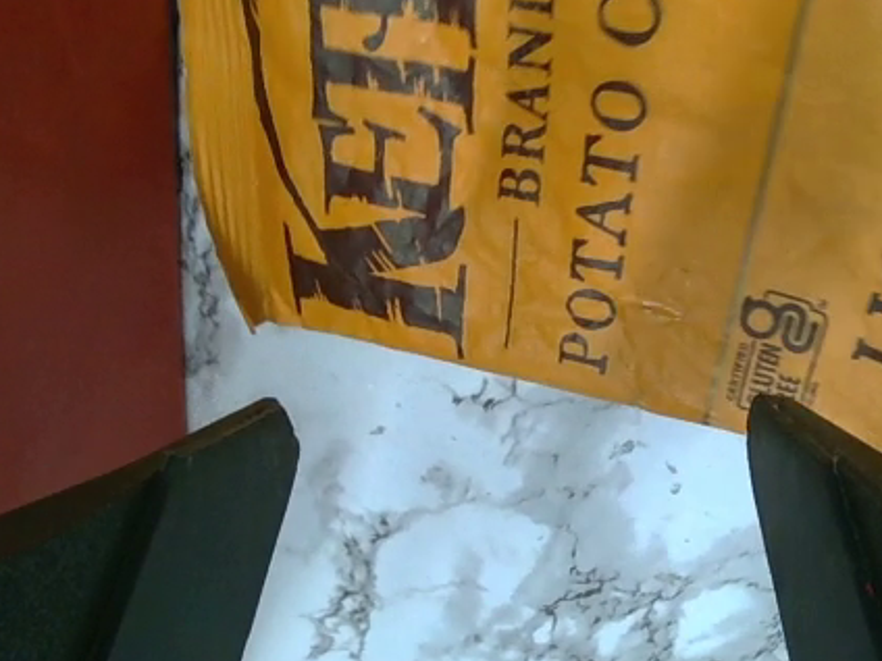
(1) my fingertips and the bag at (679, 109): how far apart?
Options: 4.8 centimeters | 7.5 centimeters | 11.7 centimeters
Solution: 7.5 centimeters
